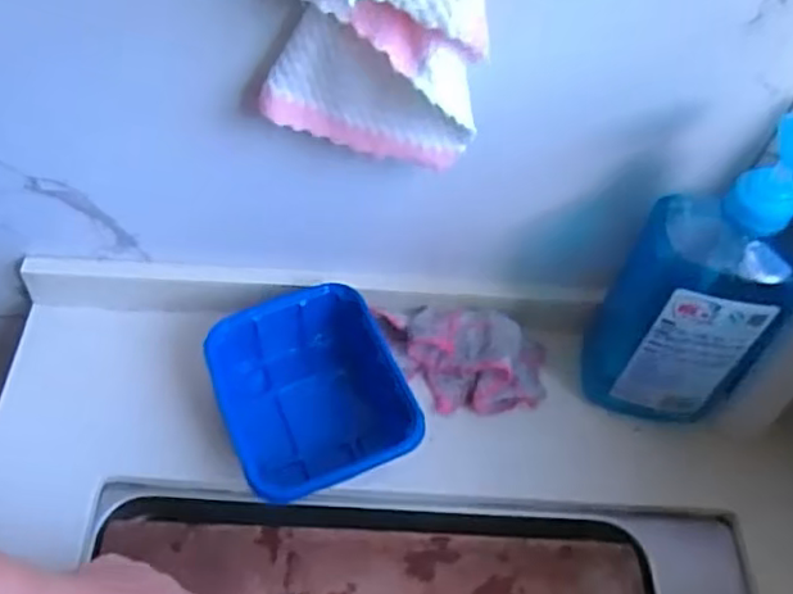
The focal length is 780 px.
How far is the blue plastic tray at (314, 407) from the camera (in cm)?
56.8
